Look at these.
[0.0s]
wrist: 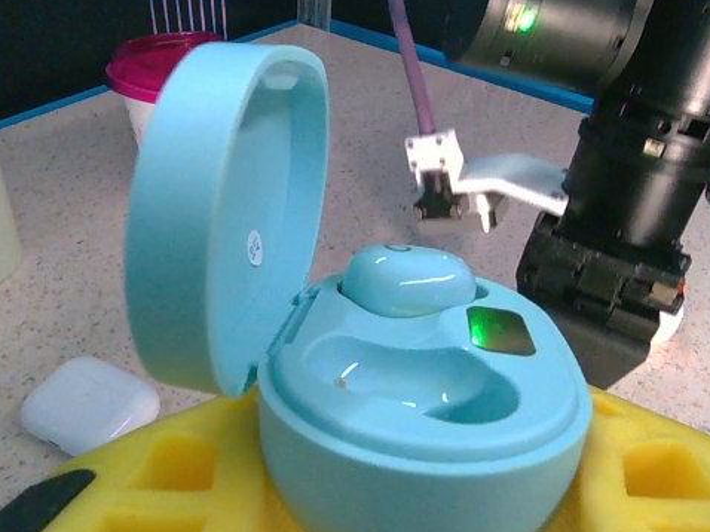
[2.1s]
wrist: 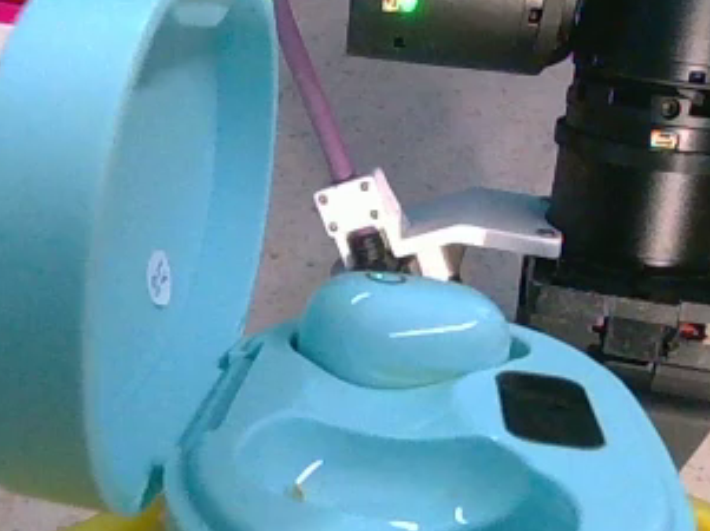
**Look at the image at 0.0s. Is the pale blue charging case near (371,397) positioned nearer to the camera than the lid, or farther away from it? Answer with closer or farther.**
closer

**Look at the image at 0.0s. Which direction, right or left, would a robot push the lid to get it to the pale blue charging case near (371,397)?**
right

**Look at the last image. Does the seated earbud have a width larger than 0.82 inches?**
no

